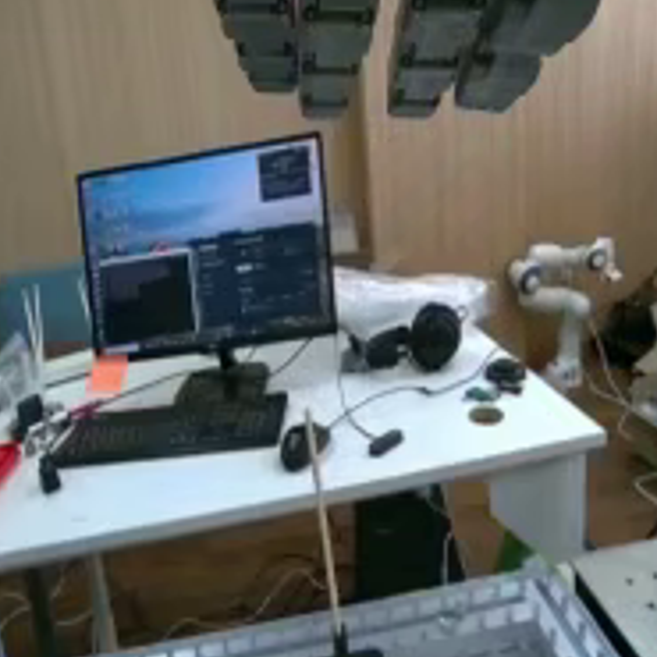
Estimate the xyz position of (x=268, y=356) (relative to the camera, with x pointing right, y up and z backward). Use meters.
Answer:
(-0.150, -0.053, -1.212)

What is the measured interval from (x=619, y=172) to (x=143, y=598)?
2.84 meters

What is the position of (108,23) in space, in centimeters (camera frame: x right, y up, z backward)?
(-112.0, 117.1, -240.2)

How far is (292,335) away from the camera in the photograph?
1028 millimetres

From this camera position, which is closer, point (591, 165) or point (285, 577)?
point (285, 577)

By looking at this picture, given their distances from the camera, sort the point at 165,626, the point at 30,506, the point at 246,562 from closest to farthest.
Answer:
the point at 30,506 < the point at 165,626 < the point at 246,562

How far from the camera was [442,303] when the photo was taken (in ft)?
3.43

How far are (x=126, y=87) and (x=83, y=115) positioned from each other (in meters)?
0.25

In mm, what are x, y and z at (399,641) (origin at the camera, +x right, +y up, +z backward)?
(59, -197, -412)

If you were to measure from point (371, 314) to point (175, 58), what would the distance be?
1921mm

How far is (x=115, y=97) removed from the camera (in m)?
2.47

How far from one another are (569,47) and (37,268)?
9.753 feet

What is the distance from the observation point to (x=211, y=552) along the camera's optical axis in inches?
73.02

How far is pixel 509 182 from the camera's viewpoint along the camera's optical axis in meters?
2.57

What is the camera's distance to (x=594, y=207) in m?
2.72

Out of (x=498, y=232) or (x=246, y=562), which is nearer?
(x=246, y=562)

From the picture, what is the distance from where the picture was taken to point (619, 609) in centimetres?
41.3

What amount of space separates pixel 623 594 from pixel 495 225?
91.98 inches

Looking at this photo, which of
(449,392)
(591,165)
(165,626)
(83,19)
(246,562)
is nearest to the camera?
(449,392)

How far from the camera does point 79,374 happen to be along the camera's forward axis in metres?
1.27

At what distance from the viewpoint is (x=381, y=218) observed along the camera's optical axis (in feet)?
8.24

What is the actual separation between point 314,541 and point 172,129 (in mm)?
1730

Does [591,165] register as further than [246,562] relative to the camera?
Yes
